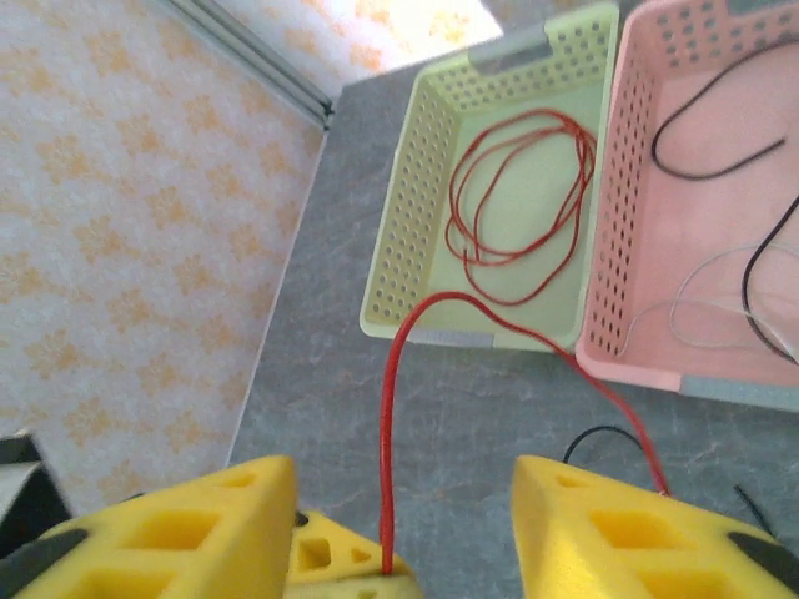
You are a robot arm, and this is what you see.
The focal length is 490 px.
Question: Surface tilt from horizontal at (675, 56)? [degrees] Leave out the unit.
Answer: 83

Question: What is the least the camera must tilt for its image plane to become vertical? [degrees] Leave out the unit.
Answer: 47

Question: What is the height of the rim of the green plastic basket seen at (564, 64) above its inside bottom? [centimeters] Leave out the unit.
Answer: 8.1

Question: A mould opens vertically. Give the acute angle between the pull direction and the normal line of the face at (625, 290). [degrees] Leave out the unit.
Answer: 83

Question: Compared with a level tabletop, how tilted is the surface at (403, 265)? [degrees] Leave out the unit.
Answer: 86

